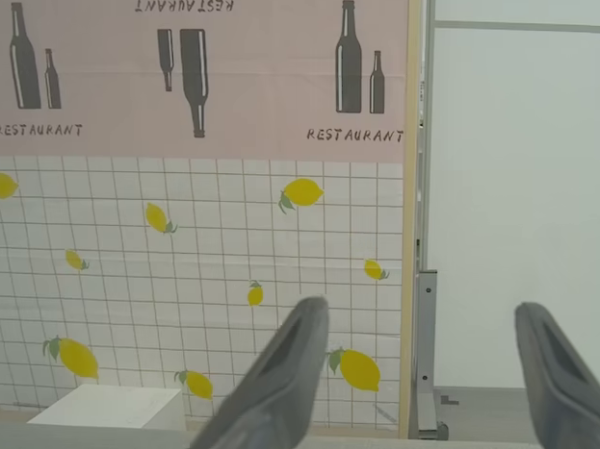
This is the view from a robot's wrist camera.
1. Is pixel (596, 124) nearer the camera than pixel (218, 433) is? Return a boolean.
false
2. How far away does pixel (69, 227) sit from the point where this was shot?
1033 mm
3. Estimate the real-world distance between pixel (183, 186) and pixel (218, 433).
914 mm
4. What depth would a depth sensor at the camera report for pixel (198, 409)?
1034 mm
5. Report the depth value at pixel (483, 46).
971 mm
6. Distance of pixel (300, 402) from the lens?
91 mm
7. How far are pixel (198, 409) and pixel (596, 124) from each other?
1040 mm
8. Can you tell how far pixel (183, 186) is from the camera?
965 mm
